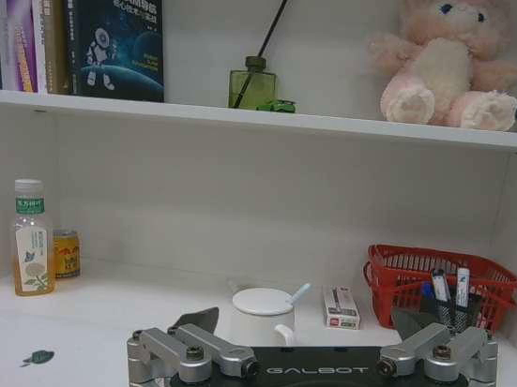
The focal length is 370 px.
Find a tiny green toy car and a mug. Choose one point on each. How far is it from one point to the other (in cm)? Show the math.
Tiny green toy car: pixel (277, 105), depth ≈ 56.1 cm
Mug: pixel (262, 314), depth ≈ 45.9 cm
Offset in the image plane ≈ 29.5 cm
Depth offset = 56.1 − 45.9 = 10.2 cm
Straight-line distance = √(offset in the image plane² + depth offset²) = √(29.5² + 10.2²) = 31.2 cm
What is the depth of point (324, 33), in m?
0.72
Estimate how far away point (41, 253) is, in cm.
64.5
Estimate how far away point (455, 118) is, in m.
0.56
